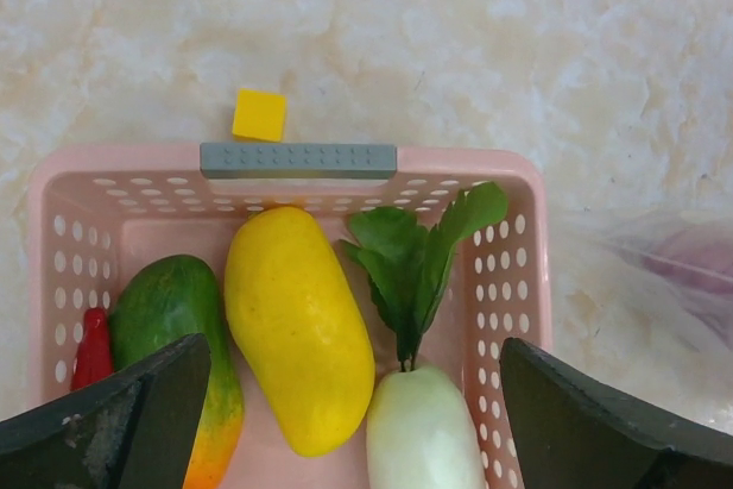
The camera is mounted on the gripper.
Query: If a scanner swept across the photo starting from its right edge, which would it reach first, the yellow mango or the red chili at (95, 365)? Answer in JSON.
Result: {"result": "the yellow mango"}
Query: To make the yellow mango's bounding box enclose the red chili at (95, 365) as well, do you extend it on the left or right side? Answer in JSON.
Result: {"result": "left"}
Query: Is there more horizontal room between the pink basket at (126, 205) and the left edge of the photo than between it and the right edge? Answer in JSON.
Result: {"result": "no"}
